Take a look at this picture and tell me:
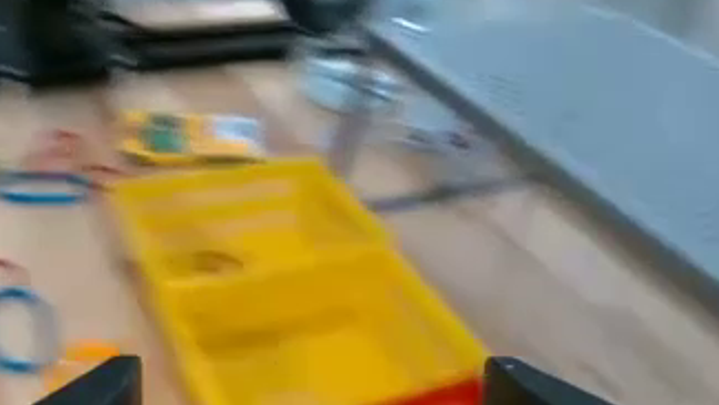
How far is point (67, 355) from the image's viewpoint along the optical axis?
0.398m

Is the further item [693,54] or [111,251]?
[693,54]

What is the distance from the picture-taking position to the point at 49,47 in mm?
657

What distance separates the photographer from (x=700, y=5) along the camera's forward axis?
14.112ft

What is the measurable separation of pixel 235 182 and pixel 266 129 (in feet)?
0.585

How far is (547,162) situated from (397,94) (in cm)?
39.5

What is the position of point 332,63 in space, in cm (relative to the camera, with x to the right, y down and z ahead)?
(-3.1, -14.6, 78.3)

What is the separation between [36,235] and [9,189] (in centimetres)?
6.3

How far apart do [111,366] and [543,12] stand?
52.9 cm

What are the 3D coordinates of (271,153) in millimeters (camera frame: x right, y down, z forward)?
(-80, -42, 639)

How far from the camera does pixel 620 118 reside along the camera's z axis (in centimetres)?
43.7

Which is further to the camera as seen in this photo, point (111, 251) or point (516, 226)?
point (516, 226)

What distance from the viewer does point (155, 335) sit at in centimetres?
42.9

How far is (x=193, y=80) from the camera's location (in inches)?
28.71

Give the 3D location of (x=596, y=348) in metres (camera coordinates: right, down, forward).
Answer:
(0.155, 0.099, 0.505)

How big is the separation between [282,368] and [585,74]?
0.263m

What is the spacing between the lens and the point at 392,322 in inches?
17.71

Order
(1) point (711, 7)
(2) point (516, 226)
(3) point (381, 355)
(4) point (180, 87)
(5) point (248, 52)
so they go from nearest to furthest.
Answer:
(3) point (381, 355) → (2) point (516, 226) → (4) point (180, 87) → (5) point (248, 52) → (1) point (711, 7)

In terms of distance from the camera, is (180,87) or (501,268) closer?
(501,268)

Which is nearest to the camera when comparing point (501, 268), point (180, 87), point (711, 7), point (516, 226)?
point (501, 268)

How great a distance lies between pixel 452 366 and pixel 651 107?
0.632 ft

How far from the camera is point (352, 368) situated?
439 millimetres

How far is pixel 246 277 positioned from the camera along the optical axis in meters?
0.403
